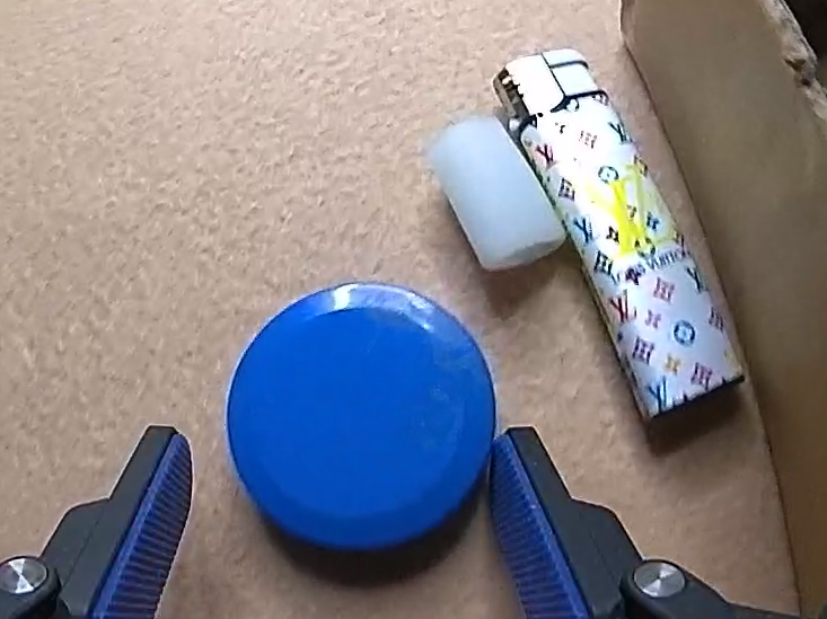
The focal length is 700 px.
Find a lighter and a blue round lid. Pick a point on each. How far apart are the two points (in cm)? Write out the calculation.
Lighter: pixel (669, 334), depth ≈ 12.1 cm
Blue round lid: pixel (362, 405), depth ≈ 12.3 cm
Offset in the image plane ≈ 5.9 cm
Depth offset = 12.3 - 12.1 = 0.2 cm
Total distance = √(offset in the image plane² + depth offset²) = √(5.9² + 0.2²) = 5.9 cm
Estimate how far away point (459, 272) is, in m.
0.145
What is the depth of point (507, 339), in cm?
13.8
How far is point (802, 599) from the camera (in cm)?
10.2
